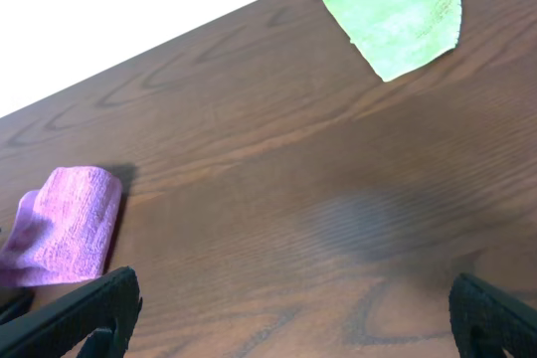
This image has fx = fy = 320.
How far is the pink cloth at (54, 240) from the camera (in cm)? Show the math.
Actual size ≈ 14.3 cm
Opposite edges: (44, 283), (72, 167)
Size in pixels = √((72 - 44)² + (283 - 167)²) = 119 px
Depth = focal length × actual size / size in pixels = 320 × 14.3 / 119 = 38.5 cm
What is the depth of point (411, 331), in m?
0.25
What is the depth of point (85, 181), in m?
0.39
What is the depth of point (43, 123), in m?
0.59
